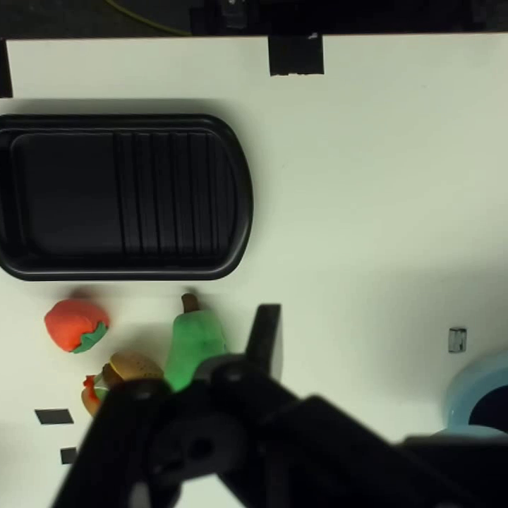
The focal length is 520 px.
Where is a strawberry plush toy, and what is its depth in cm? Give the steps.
Position in the image: (75, 325)
Opposite edges: (56, 303), (96, 342)
Span in the image = √((96 - 56)² + (342 - 303)²) = 56 px
True span ≈ 5.2 cm
Depth = focal length × true span / span in the image = 520 × 5.2 / 56 = 48.3 cm
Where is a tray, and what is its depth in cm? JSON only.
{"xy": [112, 275], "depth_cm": 48.8}
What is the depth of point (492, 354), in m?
0.538
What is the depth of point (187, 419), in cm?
11.0
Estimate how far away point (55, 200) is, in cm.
50.2
